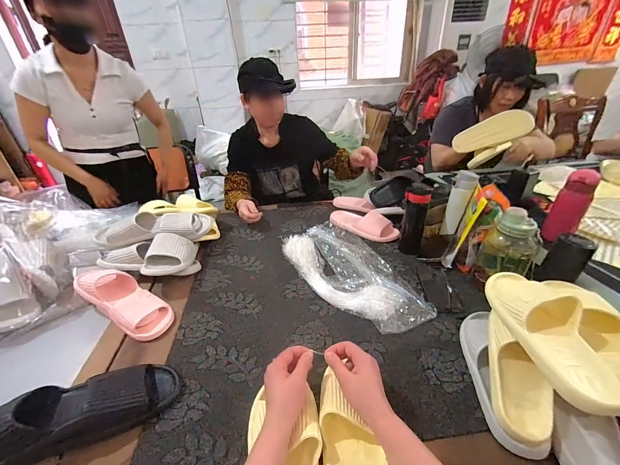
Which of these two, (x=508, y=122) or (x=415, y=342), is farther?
(x=508, y=122)

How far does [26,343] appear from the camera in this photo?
60.7cm

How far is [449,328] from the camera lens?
625 millimetres

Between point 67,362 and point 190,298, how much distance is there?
26.4cm

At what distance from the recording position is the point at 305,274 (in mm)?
766

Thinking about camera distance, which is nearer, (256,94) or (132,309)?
(132,309)

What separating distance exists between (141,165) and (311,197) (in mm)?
821

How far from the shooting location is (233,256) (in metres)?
0.888

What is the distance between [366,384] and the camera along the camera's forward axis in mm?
422

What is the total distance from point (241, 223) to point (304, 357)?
2.217 ft

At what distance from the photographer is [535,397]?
0.437 m

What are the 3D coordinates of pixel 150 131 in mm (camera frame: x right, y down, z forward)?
(-746, -473, 1313)

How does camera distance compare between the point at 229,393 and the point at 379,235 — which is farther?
the point at 379,235

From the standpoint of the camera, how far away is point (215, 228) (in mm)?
940

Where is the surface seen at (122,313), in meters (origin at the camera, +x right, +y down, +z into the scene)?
(-0.418, 0.182, 0.628)

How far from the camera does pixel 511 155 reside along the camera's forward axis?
1.164 meters

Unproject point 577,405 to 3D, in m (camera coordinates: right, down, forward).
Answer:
(0.355, 0.229, 0.373)

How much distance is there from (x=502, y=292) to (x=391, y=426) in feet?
1.017

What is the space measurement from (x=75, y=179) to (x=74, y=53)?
457 millimetres

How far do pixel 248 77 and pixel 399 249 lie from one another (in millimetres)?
825

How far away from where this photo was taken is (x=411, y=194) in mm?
807

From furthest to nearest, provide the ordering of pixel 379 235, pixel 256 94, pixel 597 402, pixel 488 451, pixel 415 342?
pixel 256 94
pixel 379 235
pixel 415 342
pixel 488 451
pixel 597 402

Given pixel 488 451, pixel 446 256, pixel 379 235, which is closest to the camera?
pixel 488 451
